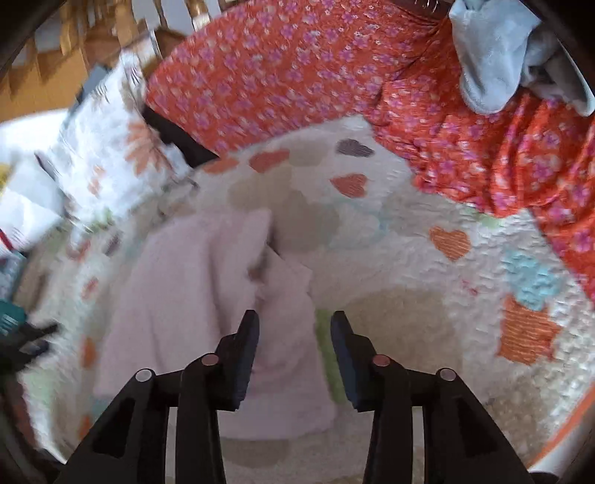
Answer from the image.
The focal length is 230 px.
Can you tell how much farther the camera is from point (375, 231) than from point (297, 360)? In meters, please. Tell me briefly.
Around 0.085 m deeper.
The orange flowered fabric located at (297, 74) is how far from point (409, 158)? In meters, please. Answer in a sentence. Not visible? Then just say missing.
It comes to 0.320 m.
